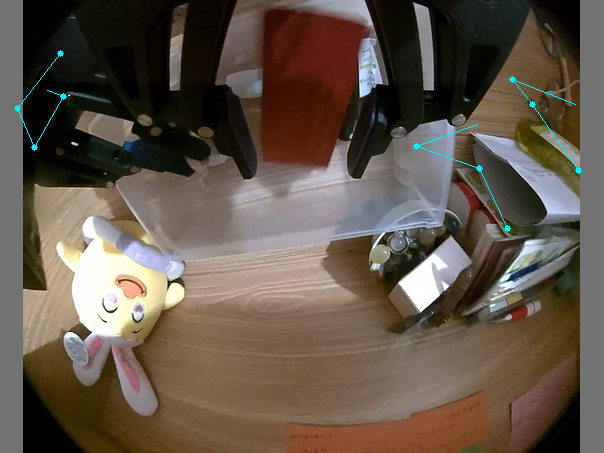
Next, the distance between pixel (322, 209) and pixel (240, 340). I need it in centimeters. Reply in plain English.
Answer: The direct distance between pixel (322, 209) and pixel (240, 340) works out to 18.6 cm.
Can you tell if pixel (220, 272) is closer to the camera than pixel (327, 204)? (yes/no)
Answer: No.
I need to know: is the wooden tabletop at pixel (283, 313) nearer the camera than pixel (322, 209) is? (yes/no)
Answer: No.
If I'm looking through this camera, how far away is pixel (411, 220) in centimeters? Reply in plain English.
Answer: The z-distance from the camera to pixel (411, 220) is 15.0 cm.
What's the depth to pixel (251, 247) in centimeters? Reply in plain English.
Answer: The depth of pixel (251, 247) is 17.3 cm.
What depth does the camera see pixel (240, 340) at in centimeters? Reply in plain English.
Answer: The scene depth at pixel (240, 340) is 22.9 cm.
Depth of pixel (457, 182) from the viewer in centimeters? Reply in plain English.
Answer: Measured from the camera, pixel (457, 182) is 18.3 cm away.
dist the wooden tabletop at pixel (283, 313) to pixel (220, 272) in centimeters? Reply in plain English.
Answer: Pixel (220, 272) lies at a distance from the wooden tabletop at pixel (283, 313) of about 13.2 cm.
